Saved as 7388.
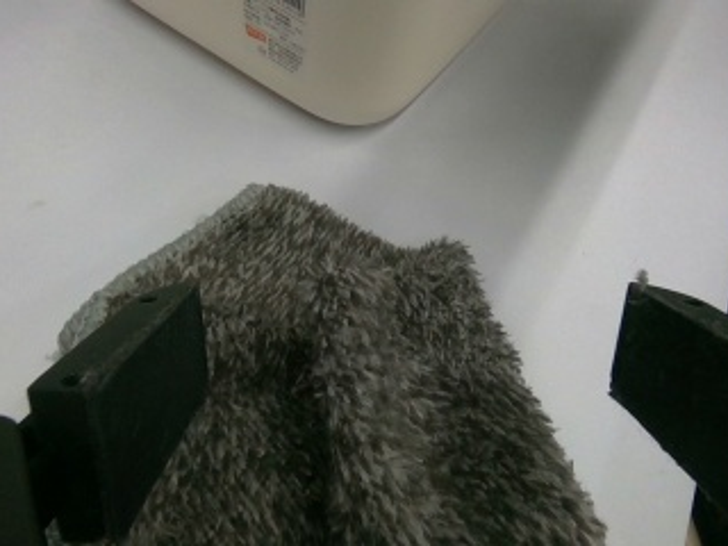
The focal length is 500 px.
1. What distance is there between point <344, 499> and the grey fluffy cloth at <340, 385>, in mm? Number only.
22
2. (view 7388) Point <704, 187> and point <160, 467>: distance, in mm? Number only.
269
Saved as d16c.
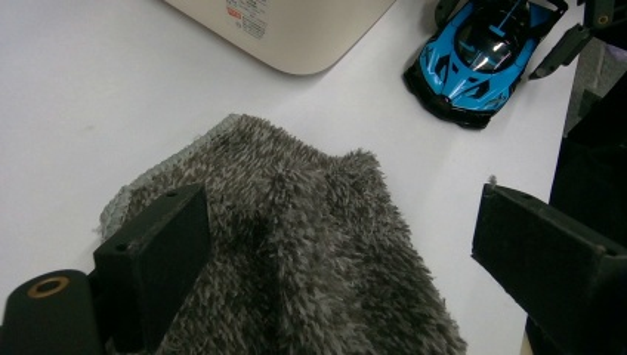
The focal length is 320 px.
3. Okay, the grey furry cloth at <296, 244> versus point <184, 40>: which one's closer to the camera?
grey furry cloth at <296, 244>
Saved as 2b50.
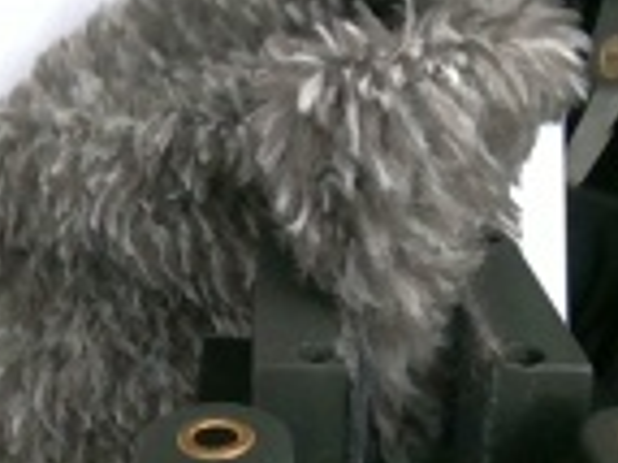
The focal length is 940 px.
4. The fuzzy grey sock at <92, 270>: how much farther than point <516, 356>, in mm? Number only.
28
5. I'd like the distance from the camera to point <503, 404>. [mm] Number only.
77
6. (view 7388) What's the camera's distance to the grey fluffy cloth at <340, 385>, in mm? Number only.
104
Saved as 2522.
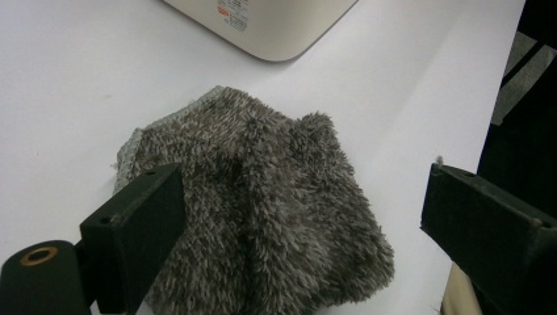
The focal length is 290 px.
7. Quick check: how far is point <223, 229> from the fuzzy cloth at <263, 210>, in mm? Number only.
28
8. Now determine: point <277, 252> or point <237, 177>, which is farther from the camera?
point <237, 177>
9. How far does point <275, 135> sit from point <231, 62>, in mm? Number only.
129
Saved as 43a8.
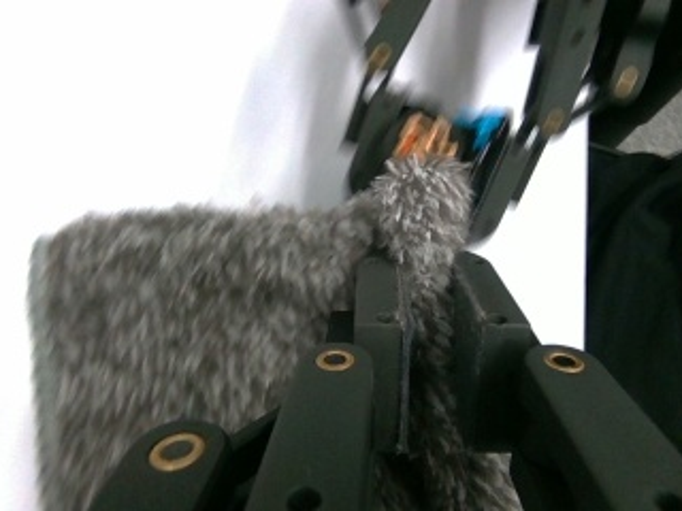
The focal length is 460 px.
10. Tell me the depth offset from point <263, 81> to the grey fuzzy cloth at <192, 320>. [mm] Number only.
-89
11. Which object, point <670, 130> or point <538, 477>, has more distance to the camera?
point <670, 130>
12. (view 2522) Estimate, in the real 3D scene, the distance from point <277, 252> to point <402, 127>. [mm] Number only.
165
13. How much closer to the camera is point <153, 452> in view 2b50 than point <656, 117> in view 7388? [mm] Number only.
191
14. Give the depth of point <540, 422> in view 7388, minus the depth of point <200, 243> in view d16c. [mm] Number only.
31
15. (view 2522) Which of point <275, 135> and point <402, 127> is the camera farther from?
point <402, 127>
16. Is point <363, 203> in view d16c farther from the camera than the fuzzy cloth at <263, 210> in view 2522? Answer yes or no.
yes
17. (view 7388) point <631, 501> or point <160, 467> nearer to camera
point <160, 467>
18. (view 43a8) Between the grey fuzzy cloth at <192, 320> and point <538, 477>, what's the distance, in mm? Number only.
76
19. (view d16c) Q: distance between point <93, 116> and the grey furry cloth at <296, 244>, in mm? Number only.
154
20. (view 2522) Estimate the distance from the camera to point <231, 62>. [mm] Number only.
233
